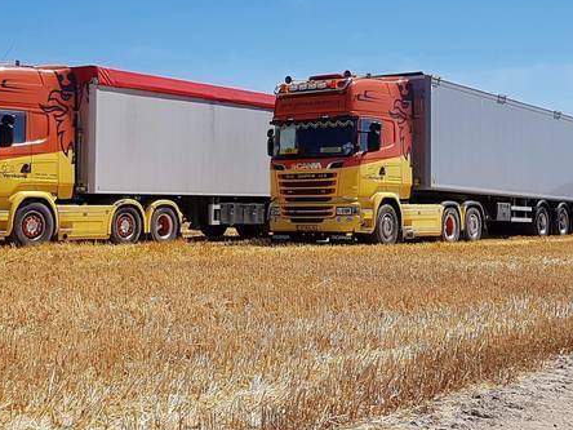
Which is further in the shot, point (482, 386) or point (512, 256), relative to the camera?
point (512, 256)

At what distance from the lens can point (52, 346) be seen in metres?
7.86

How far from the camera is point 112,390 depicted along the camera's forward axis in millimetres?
6527

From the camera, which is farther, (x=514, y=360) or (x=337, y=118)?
(x=337, y=118)

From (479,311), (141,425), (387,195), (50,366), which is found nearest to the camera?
(141,425)

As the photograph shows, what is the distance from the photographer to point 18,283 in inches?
516

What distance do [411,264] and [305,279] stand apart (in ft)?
12.5

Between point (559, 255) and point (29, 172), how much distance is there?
36.9 feet

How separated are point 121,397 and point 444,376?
7.55ft

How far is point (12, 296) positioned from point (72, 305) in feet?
3.54

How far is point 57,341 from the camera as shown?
8145 millimetres

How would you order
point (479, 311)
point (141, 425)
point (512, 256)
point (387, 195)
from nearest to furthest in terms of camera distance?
point (141, 425) → point (479, 311) → point (512, 256) → point (387, 195)

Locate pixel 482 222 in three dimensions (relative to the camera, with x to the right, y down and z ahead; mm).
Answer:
(5642, 223, 29646)

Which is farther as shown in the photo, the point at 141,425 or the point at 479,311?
the point at 479,311

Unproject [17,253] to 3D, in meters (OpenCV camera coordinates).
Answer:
(-4.93, 0.71, 18.79)

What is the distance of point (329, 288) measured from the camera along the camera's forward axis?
1297cm

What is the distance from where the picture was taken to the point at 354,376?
7.00 metres

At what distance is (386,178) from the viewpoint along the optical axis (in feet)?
80.7

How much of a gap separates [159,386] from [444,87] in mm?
21250

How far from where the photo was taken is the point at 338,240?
26.5 meters

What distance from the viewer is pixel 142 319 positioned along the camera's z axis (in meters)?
9.83

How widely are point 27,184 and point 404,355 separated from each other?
15299 mm

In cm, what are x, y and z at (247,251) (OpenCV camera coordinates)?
(-81, 74, 2113)
